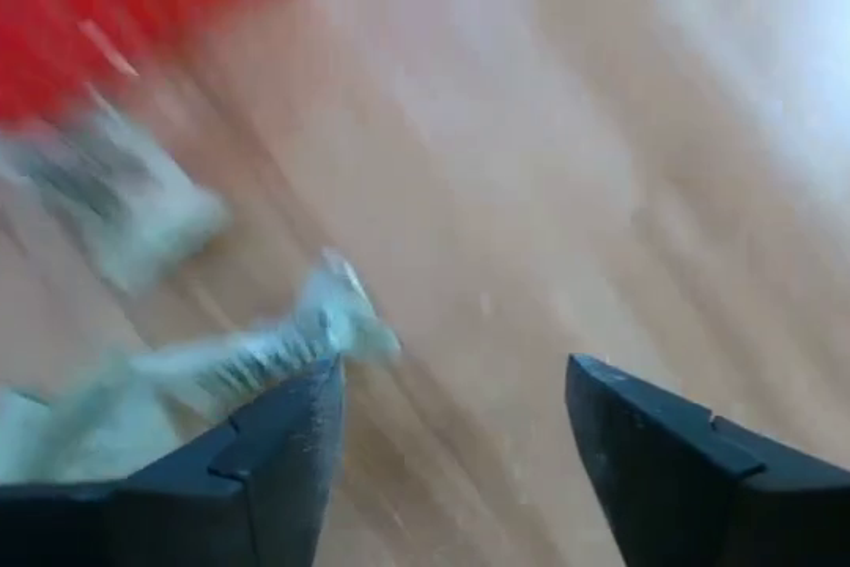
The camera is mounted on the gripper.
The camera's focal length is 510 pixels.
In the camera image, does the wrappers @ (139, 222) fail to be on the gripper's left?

no

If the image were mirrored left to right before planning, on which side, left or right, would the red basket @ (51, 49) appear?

right

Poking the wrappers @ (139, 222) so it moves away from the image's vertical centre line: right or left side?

right

